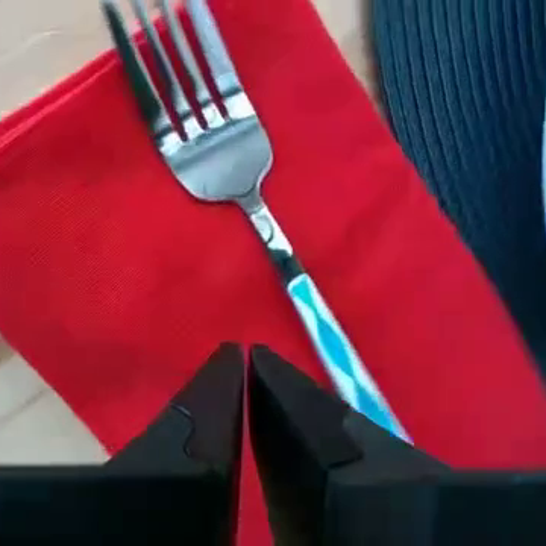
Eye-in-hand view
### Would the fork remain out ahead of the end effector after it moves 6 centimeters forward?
no

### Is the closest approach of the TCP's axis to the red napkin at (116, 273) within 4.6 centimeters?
yes

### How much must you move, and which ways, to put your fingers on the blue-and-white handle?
right by 3.4 centimeters, down by 2.1 centimeters, forward by 3.1 centimeters

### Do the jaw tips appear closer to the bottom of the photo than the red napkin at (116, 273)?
yes

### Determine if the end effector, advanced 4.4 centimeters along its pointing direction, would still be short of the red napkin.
no

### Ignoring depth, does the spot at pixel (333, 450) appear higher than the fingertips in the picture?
no

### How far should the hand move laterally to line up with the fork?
left by 0.7 centimeters

